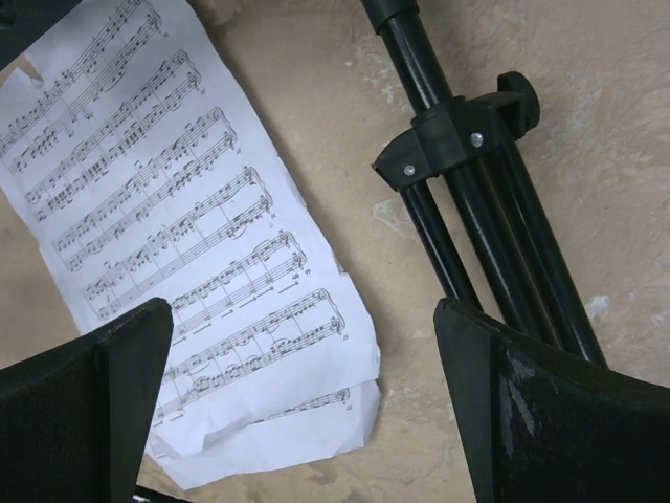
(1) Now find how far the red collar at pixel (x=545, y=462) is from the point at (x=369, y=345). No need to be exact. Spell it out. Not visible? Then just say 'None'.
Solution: None
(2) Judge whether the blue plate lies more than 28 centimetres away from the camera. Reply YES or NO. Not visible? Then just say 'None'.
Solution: None
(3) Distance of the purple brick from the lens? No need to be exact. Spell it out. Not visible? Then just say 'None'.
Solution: None
